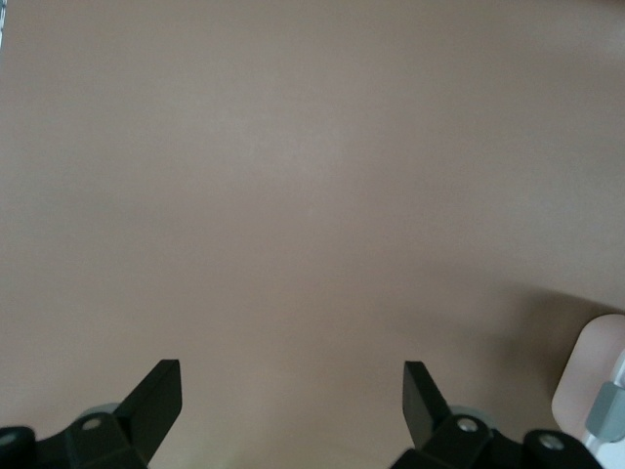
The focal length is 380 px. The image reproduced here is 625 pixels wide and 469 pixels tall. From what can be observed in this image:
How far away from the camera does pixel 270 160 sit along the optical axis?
0.616 metres

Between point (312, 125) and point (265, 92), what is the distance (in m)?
0.094

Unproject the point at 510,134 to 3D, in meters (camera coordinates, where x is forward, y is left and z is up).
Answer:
(0.556, -0.288, 0.154)

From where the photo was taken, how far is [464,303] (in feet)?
1.944

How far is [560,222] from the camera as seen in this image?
21.97 inches

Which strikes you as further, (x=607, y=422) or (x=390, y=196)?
(x=390, y=196)

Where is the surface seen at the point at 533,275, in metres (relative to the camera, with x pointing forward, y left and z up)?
(0.572, -0.332, -0.055)

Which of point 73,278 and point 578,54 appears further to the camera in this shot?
point 73,278

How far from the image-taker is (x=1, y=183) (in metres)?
0.699

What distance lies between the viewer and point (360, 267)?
24.09 inches

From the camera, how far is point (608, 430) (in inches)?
16.93

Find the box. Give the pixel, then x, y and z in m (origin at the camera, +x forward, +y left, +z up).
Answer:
(590,376), at (0.483, -0.354, -0.178)

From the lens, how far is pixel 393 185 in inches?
23.22

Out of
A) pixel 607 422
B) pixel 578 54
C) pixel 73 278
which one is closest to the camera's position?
pixel 607 422

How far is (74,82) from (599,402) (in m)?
0.910

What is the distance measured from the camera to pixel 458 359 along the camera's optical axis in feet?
1.979

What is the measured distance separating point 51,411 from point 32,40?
692mm

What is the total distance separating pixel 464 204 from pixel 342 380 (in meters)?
0.349
